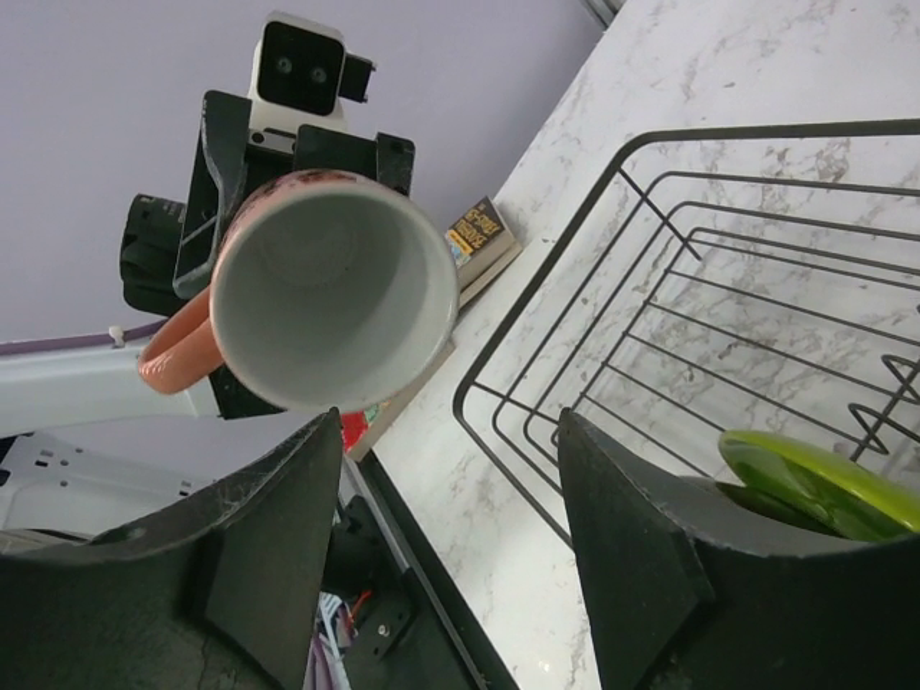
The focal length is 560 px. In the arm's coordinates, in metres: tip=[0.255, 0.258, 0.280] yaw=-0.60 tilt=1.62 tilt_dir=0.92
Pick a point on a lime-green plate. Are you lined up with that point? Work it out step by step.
Lime-green plate: pixel (860, 503)
Where the gripper would land, going straight down: (825, 642)
Gap right in the image ≈ 0.062 m
Gap up in the image ≈ -0.001 m
Image right, in the arm's axes = (cos(yaw), sin(yaw)) = (cos(-0.60), sin(-0.60)) = (0.825, -0.565)
Image up, in the arm's axes = (-sin(yaw), cos(yaw)) = (0.565, 0.825)
Move = gap right × image right + gap up × image up = 0.062 × (0.825, -0.565) + (-0.001) × (0.565, 0.825) = (0.051, -0.036) m
New position = tip + move = (0.255, 0.258) + (0.051, -0.036) = (0.306, 0.222) m
Length of the move = √(0.051² + (-0.036)²) = 0.062 m
Lined up (within 0.02 m)? 0.062 ≥ 0.02, so no
